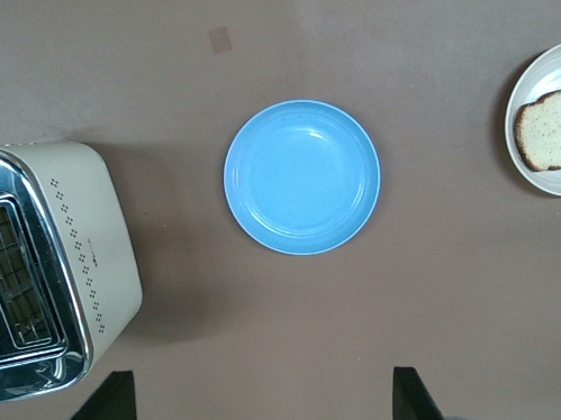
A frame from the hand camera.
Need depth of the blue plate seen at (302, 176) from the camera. 22.5 in.
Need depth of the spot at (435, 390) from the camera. 25.0 in.
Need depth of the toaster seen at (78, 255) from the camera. 17.3 in.
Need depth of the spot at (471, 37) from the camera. 21.4 in.
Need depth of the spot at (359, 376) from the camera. 24.9 in.
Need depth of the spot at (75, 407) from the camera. 25.3 in.
